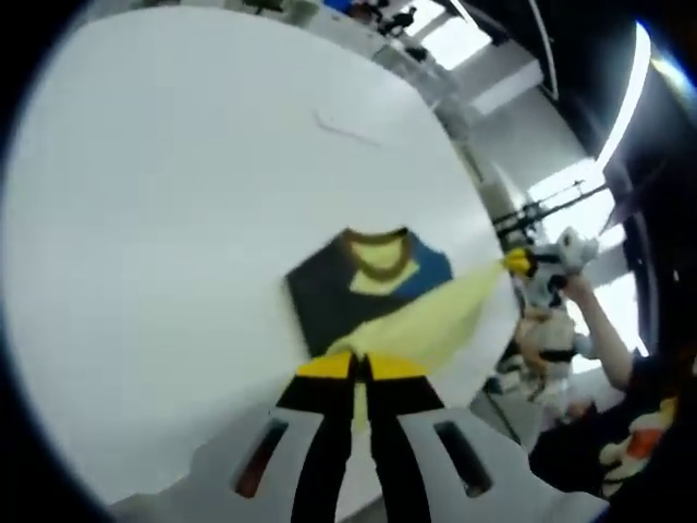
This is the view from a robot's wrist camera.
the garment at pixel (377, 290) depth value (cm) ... 29.6
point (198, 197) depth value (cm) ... 19.2
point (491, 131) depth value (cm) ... 393.6
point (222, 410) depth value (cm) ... 14.1
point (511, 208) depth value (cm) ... 183.9
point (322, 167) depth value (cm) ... 32.1
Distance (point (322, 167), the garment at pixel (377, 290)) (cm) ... 19.2
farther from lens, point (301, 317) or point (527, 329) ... point (527, 329)
